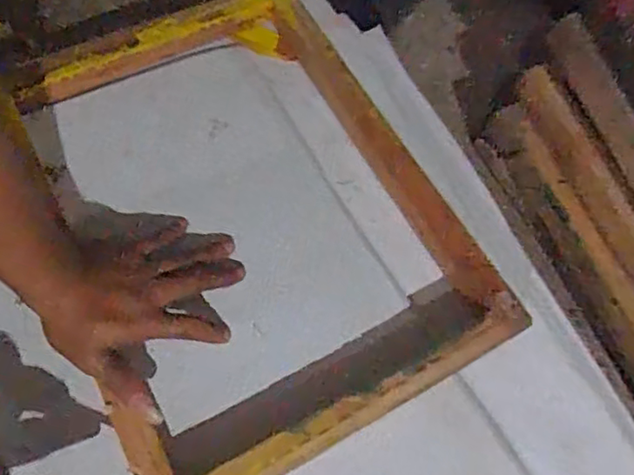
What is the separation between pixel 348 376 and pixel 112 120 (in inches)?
13.81

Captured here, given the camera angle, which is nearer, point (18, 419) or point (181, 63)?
point (18, 419)

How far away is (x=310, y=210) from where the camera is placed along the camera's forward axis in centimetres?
62.7

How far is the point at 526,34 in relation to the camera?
653mm

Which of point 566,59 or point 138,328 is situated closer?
point 138,328

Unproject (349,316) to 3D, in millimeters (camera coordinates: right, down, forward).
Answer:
(28, 70, 582)

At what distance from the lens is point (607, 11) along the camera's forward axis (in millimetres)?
577

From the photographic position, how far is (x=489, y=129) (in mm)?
706

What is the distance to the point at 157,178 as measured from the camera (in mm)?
616

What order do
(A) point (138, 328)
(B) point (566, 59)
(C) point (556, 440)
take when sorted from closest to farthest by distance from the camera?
1. (A) point (138, 328)
2. (C) point (556, 440)
3. (B) point (566, 59)

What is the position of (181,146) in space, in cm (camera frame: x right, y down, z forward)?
(-14.4, -9.7, 63.2)

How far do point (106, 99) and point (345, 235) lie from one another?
11.47 inches

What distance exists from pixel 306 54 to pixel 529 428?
0.415 meters

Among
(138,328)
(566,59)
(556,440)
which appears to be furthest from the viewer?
(566,59)

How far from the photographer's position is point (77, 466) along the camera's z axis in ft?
1.637

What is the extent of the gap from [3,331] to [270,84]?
36.4cm

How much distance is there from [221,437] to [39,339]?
186 mm

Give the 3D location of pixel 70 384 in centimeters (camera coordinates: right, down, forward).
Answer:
(-21.3, 12.6, 52.4)

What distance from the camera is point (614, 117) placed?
608 mm

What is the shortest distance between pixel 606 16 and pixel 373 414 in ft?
1.370

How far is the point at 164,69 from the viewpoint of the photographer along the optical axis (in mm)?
648

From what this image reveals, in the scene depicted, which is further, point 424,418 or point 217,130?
point 217,130

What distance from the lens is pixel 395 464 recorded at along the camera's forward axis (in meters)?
0.540
